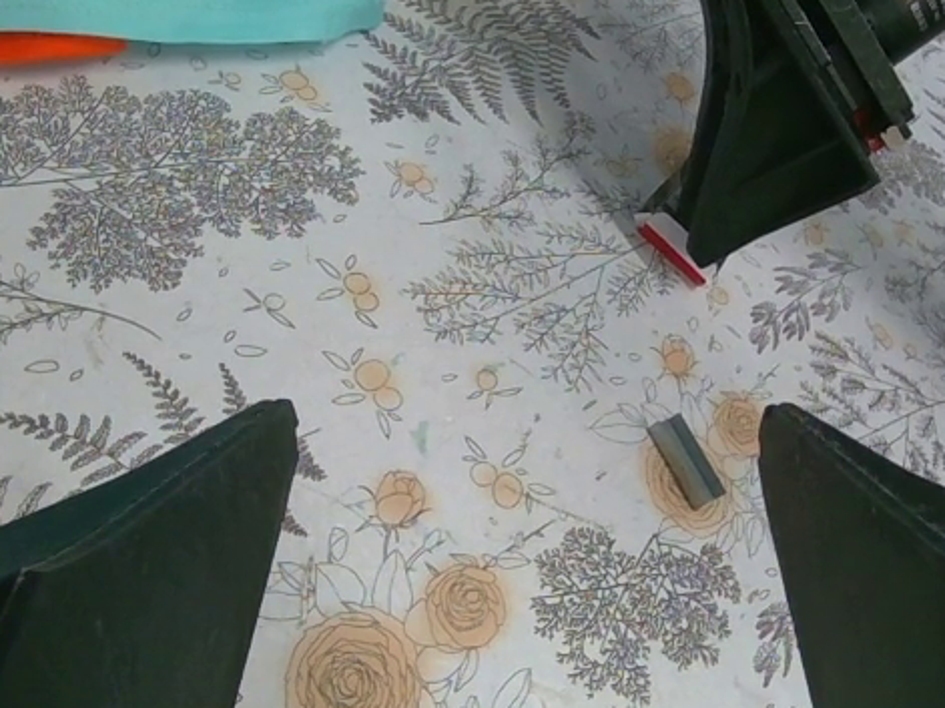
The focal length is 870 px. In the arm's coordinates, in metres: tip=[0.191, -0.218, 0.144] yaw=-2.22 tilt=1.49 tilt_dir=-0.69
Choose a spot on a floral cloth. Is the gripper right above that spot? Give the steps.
Floral cloth: pixel (33, 261)
Where the gripper would land: (336, 617)
Gap right in the picture ≈ -0.109 m
Gap up in the picture ≈ 0.092 m
Picture right, in the arm's axes = (cos(yaw), sin(yaw)) = (cos(-2.22), sin(-2.22)) = (-0.605, -0.797)
Picture up, in the arm's axes = (-sin(yaw), cos(yaw)) = (0.797, -0.605)
Move = gap right × picture right + gap up × picture up = -0.109 × (-0.605, -0.797) + 0.092 × (0.797, -0.605) = (0.139, 0.031) m
Target = tip + move = (0.191, -0.218) + (0.139, 0.031) = (0.330, -0.187) m
Distance to move = √(0.139² + 0.031²) = 0.142 m
Lined up (within 0.02 m)? 0.142 ≥ 0.02, so no
